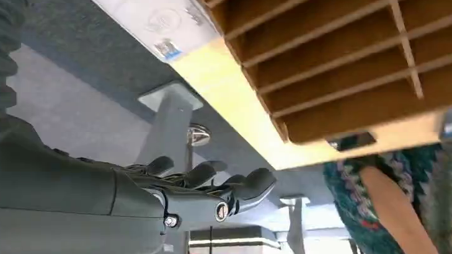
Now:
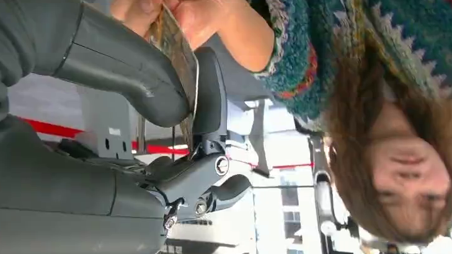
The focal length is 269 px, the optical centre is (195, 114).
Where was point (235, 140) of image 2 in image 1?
[267, 238]
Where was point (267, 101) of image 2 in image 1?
[304, 200]
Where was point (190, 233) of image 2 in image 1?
out of view
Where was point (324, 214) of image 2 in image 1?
out of view
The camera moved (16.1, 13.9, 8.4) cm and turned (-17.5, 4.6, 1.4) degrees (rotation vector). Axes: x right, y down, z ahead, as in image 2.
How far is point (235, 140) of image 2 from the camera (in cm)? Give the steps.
Same point in image 1: (267, 238)
Lens distortion: small
Corrected for the turn = (267, 238) rotated by (17.5, -4.6, -1.4) degrees = (241, 146)
Disparity in x = 241 - 235 = 6 px, too small to triangulate
Estimated depth ≈ 570.5 cm
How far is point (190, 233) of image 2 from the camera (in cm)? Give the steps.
Same point in image 1: out of view, so can't triangulate
Estimated depth ≈ 512.5 cm
